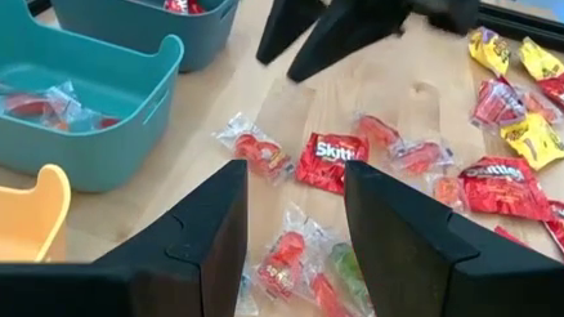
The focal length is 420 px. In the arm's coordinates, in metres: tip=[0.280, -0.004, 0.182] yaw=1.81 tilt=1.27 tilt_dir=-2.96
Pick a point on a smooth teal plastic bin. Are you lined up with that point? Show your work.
Smooth teal plastic bin: at (5, 49)
Going straight down, the gripper lands: below the picture
Offset right in the picture ~ -0.236 m
Offset up in the picture ~ 0.273 m
Picture right, in the arm's axes = (cos(yaw), sin(yaw)) = (cos(1.81), sin(1.81)) = (-0.237, 0.972)
Picture up, in the arm's axes = (-sin(yaw), cos(yaw)) = (-0.972, -0.237)
Move = offset right * picture right + offset up * picture up = -0.236 * (-0.237, 0.972) + 0.273 * (-0.972, -0.237) = (-0.209, -0.294) m
Target = tip + move = (0.280, -0.004) + (-0.209, -0.294) = (0.071, -0.298) m
Length of the move = sqrt((-0.209)**2 + (-0.294)**2) = 0.361 m
Lined up (within 0.02 m)? 0.361 >= 0.02, so no
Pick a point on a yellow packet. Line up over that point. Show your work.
Yellow packet: at (532, 137)
Going straight down, the gripper lands: below the picture
Offset right in the picture ~ 0.299 m
Offset up in the picture ~ 0.246 m
Picture right, in the arm's axes = (cos(yaw), sin(yaw)) = (cos(1.81), sin(1.81)) = (-0.237, 0.972)
Picture up, in the arm's axes = (-sin(yaw), cos(yaw)) = (-0.972, -0.237)
Move = offset right * picture right + offset up * picture up = 0.299 * (-0.237, 0.972) + 0.246 * (-0.972, -0.237) = (-0.310, 0.232) m
Target = tip + move = (0.280, -0.004) + (-0.310, 0.232) = (-0.030, 0.228) m
Length of the move = sqrt((-0.310)**2 + 0.232**2) = 0.387 m
Lined up already (within 0.02 m)? 0.387 >= 0.02, so no
